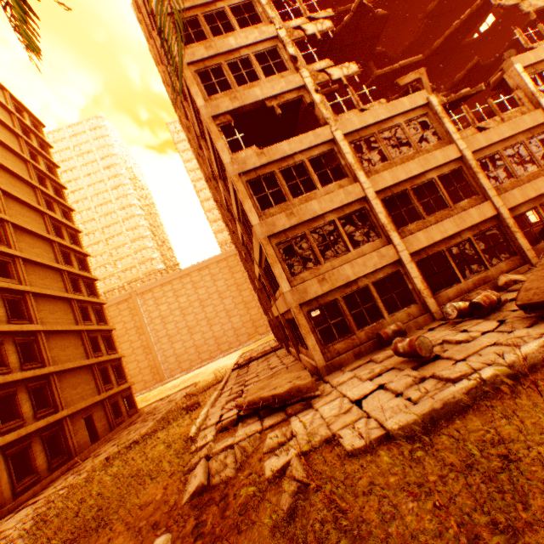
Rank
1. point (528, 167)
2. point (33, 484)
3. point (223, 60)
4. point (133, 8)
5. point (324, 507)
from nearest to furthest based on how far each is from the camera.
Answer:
1. point (324, 507)
2. point (223, 60)
3. point (33, 484)
4. point (528, 167)
5. point (133, 8)

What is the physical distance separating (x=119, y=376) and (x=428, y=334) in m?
29.7

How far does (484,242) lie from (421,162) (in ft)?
39.8

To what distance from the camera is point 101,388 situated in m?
23.5

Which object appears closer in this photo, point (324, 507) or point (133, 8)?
point (324, 507)

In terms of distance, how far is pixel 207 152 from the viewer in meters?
17.0

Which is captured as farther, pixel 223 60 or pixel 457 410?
pixel 223 60

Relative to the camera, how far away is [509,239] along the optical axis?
11.7 meters

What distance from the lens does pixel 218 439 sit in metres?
8.98

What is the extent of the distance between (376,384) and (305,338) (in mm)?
3534

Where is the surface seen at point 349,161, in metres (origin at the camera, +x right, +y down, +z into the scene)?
(3.37, -4.77, 11.79)

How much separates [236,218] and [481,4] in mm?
19818

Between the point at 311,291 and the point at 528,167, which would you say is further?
the point at 528,167

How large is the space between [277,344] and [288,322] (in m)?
15.6

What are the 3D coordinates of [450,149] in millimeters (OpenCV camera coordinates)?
(8035, -5542, 12273)

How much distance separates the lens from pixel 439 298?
1099 cm

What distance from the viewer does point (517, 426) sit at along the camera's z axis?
3488 millimetres

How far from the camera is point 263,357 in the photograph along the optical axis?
23.7 meters

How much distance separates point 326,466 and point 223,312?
51056 millimetres

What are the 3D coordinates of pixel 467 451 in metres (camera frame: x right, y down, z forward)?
(2.49, 2.30, 3.48)

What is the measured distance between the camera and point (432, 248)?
11.4m

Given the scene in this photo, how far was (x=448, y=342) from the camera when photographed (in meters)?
7.66

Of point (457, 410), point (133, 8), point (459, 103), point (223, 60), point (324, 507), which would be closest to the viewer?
point (324, 507)
